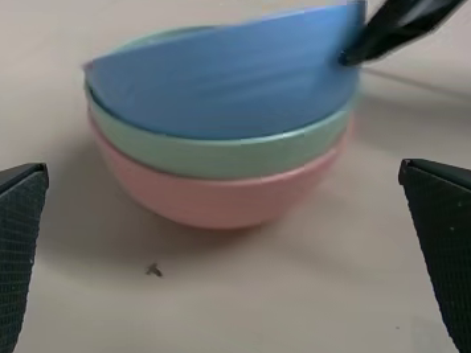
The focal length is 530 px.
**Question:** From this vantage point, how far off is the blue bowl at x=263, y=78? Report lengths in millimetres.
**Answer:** 194 millimetres

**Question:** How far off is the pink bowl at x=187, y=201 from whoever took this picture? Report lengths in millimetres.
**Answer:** 226 millimetres

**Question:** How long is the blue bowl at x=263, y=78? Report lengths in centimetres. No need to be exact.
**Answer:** 10 centimetres

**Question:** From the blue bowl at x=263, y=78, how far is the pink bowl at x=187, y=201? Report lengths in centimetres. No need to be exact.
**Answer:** 6 centimetres

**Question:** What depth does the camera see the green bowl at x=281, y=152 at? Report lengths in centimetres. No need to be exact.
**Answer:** 21 centimetres

